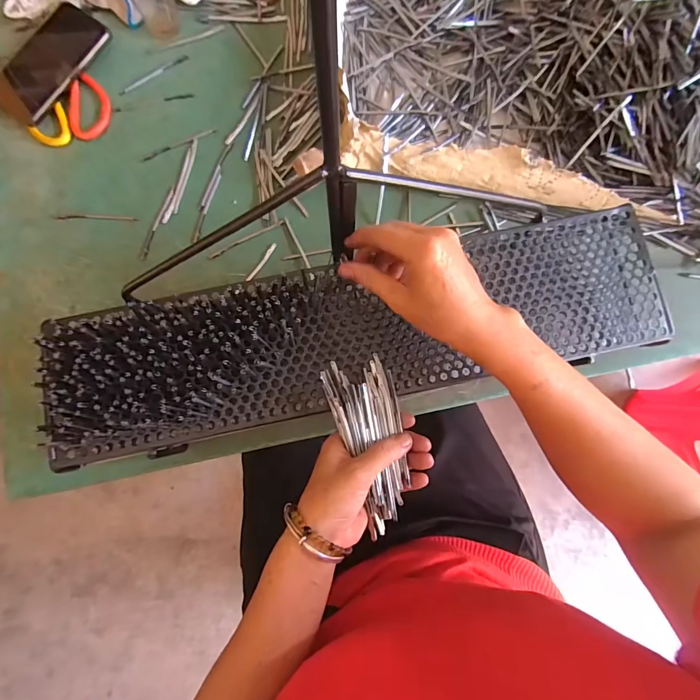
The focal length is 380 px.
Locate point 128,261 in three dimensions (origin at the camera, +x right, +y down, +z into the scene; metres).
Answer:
(-0.277, -0.111, 0.471)

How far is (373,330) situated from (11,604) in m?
1.351

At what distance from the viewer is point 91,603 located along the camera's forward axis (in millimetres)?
999

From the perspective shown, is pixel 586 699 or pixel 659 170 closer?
pixel 586 699

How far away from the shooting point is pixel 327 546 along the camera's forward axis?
0.293 m

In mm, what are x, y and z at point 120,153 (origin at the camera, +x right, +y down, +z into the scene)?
(-297, -255, 487)

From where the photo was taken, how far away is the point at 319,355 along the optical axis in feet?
1.189

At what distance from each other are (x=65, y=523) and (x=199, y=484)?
42.6cm

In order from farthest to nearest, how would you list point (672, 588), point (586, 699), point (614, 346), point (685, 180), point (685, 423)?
point (685, 423), point (685, 180), point (614, 346), point (672, 588), point (586, 699)

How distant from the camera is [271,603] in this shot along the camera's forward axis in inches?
11.50

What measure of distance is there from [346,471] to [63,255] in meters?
0.444

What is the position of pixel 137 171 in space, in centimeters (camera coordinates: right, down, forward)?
(-27.5, -23.1, 48.7)

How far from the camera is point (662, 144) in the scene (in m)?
0.446

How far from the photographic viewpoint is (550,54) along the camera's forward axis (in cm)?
48.0

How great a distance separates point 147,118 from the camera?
1.623 feet

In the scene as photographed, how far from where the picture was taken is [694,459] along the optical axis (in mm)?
901

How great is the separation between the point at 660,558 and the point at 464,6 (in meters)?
0.649

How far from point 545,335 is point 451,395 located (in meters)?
0.123

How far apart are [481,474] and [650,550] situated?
19.9 centimetres

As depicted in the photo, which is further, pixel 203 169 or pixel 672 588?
pixel 203 169

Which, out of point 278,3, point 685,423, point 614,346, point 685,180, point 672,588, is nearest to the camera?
point 672,588

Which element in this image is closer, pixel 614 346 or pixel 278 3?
pixel 614 346

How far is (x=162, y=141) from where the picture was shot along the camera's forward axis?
19.38 inches
